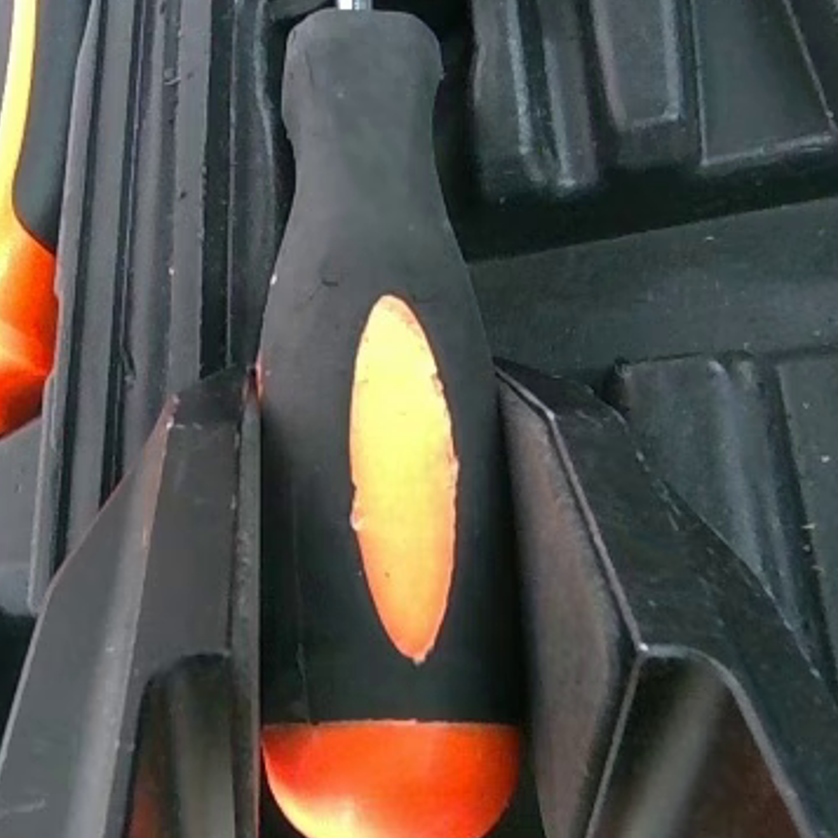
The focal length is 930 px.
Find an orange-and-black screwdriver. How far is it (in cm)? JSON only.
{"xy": [390, 684], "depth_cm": 7.1}
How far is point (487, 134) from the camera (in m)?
0.11
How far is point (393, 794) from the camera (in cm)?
7.0
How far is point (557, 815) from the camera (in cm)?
6.7
